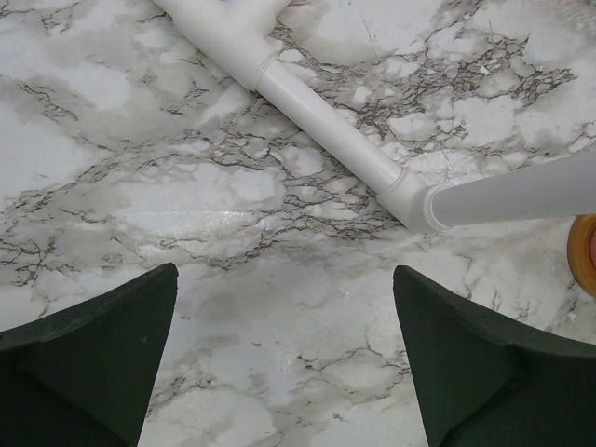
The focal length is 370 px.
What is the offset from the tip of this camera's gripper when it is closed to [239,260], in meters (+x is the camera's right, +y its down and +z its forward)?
(-0.037, 0.004, 0.115)

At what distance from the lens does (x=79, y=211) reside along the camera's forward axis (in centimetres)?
24.6

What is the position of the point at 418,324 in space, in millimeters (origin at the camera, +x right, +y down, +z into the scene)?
(38, 32, 119)

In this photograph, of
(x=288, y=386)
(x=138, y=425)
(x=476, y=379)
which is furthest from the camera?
(x=288, y=386)

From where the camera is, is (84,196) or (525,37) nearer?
(84,196)

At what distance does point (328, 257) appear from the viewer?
0.903ft

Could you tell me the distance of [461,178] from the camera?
297 millimetres

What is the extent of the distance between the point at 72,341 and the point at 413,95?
287mm

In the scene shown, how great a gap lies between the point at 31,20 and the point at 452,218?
308mm

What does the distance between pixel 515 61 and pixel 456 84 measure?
0.201 ft

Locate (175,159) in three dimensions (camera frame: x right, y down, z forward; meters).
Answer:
(-0.089, -0.049, 0.259)

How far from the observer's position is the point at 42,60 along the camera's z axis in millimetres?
245

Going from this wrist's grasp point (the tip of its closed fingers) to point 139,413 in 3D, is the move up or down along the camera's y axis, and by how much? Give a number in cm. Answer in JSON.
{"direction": "down", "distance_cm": 4.0}

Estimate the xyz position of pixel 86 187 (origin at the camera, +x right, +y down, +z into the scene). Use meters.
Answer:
(-0.147, -0.028, 0.247)

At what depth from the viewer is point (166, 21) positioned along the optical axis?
0.26m

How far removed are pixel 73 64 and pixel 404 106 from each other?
9.60 inches

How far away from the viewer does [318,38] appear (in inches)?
11.03

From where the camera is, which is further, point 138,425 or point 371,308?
point 371,308

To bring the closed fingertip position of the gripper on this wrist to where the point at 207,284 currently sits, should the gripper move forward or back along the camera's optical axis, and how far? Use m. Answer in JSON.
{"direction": "forward", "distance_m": 0.110}

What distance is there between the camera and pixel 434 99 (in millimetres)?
295

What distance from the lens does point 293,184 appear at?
273mm

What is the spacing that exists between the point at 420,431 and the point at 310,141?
241mm

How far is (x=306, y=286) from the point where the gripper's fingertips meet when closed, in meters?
0.12

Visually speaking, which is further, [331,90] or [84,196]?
[331,90]

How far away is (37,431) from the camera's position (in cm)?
7.2

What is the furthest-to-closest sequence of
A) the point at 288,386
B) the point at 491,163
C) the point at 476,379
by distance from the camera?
the point at 491,163, the point at 288,386, the point at 476,379

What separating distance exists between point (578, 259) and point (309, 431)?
263 millimetres
